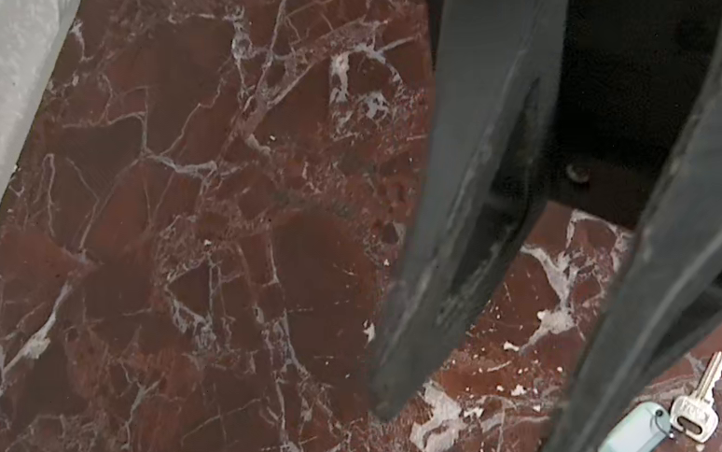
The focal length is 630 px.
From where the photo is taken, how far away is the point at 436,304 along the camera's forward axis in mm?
103

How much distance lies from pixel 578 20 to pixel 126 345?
470 millimetres

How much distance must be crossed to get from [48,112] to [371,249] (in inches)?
15.39

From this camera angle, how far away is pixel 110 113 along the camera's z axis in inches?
24.77

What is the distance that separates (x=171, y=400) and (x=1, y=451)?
15.1 cm

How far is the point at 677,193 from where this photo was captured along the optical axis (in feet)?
0.30

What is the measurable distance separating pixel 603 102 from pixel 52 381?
1.664 ft

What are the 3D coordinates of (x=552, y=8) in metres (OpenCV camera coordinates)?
(0.035, -0.037, 0.114)

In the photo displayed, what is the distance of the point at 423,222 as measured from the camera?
0.339 feet

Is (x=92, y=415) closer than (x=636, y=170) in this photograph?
No

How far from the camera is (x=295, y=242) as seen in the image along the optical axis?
1.653 ft

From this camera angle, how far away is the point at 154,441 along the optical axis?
0.47 m

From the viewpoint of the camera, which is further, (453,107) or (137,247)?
(137,247)

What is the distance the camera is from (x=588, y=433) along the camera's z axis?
0.286 ft

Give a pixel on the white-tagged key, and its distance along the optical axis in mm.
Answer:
(641, 434), 371 mm

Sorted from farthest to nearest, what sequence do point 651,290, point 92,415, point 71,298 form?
point 71,298 > point 92,415 > point 651,290

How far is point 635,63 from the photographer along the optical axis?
123 millimetres

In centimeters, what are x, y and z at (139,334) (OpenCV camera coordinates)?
(-17.8, 8.3, 51.1)
